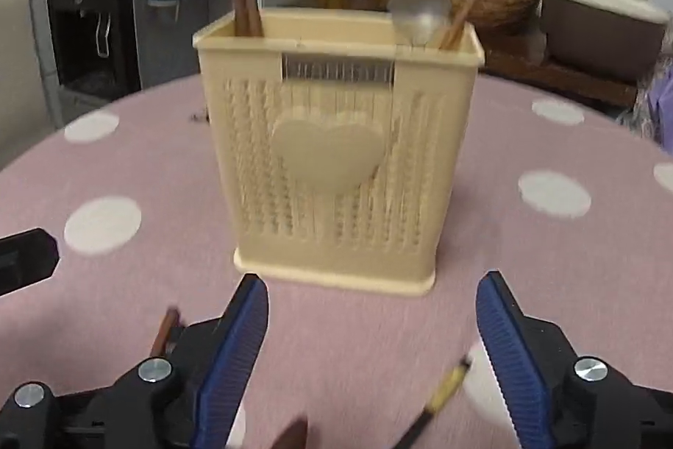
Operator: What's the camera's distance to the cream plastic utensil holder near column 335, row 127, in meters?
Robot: 0.220
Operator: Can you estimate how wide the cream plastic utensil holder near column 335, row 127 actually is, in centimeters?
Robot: 13.0
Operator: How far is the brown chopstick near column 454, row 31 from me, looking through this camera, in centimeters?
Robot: 24.8
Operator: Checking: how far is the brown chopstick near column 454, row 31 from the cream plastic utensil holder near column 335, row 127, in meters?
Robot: 0.091
